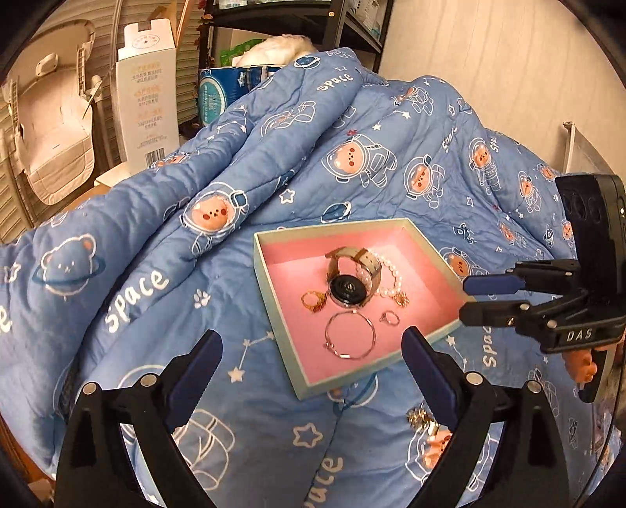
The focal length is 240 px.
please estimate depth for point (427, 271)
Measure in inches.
That's 11 in.
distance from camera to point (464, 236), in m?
Close to 0.39 m.
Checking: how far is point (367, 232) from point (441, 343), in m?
Looks like 0.16 m.
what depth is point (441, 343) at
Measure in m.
About 0.23 m.
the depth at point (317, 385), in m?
I'd say 0.14 m.
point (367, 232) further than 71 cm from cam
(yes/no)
No
